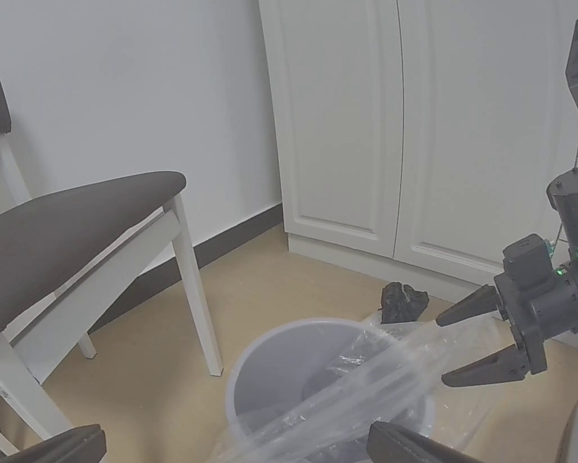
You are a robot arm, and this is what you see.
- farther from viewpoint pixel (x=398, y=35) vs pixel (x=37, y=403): Pixel (x=398, y=35)
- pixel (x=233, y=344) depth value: 66.7 cm
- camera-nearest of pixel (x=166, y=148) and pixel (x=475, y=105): Pixel (x=475, y=105)
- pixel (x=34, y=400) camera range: 14.5 cm
